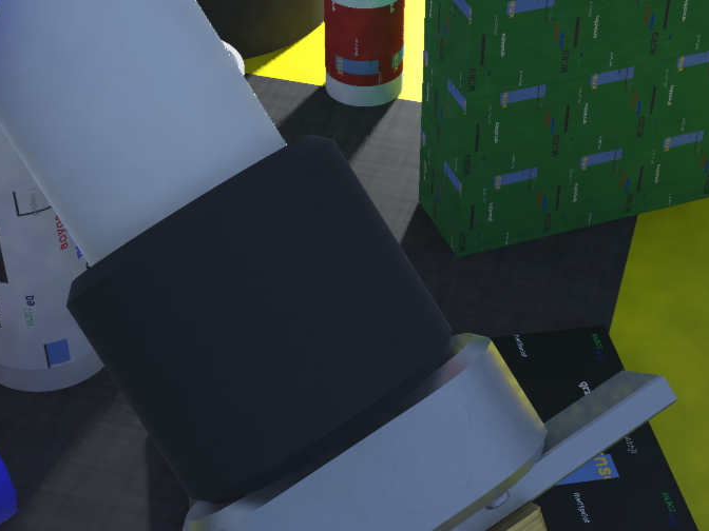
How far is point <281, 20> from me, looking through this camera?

90.3 centimeters

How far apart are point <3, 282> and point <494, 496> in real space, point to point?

42.3 centimeters

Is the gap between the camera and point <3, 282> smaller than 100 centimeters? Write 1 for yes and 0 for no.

1

